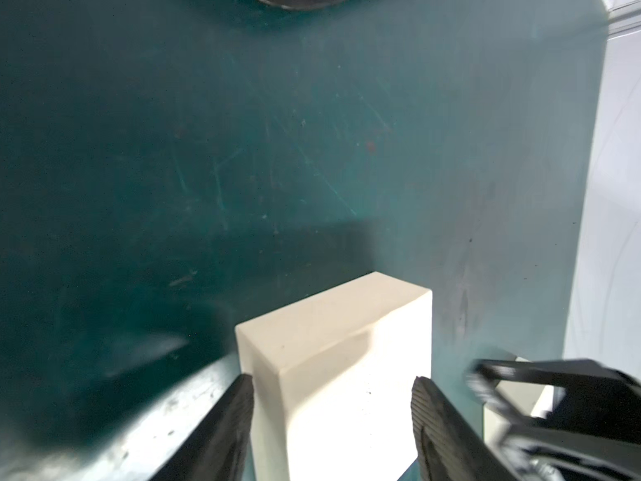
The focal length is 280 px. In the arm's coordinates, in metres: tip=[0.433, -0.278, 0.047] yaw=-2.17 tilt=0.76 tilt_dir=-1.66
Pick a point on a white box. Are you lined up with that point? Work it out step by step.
White box: pixel (333, 355)
Going straight down, the gripper lands at: (334, 393)
Error right in the image ~ -0.002 m
Error up in the image ~ 0.014 m
Image right, in the arm's axes = (cos(yaw), sin(yaw)) = (cos(-2.17), sin(-2.17)) = (-0.564, -0.826)
Image up, in the arm's axes = (-sin(yaw), cos(yaw)) = (0.826, -0.564)
Move = error right * image right + error up * image up = -0.002 * (-0.564, -0.826) + 0.014 * (0.826, -0.564) = (0.013, -0.006) m
New position = tip + move = (0.433, -0.278) + (0.013, -0.006) = (0.446, -0.284) m
Length of the move = sqrt(0.013**2 + (-0.006)**2) = 0.014 m
Lined up (within 0.02 m)? 0.014 < 0.02, so yes
